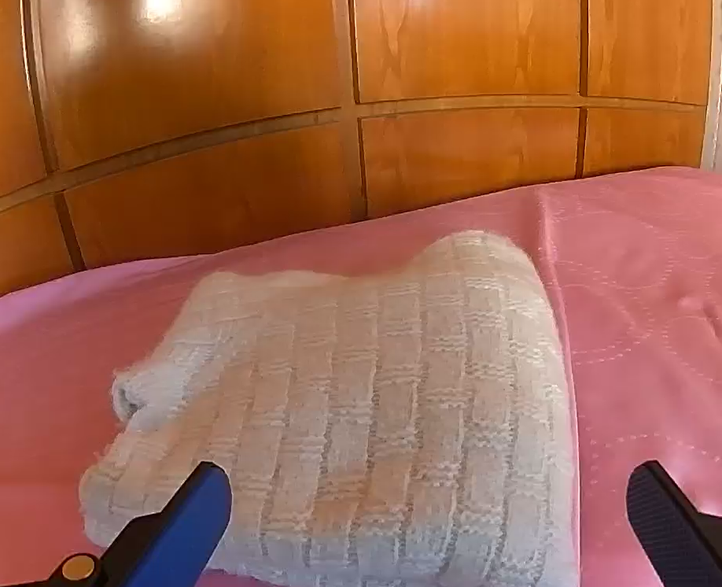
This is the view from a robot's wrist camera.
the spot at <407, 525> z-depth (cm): 17.0
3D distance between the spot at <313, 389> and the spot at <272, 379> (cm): 2.7
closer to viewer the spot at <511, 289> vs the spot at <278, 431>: spot at <278, 431>
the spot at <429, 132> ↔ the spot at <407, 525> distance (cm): 51.7
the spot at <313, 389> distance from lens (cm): 23.9
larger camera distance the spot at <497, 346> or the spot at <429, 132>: spot at <429, 132>
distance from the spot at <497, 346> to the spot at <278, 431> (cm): 11.8
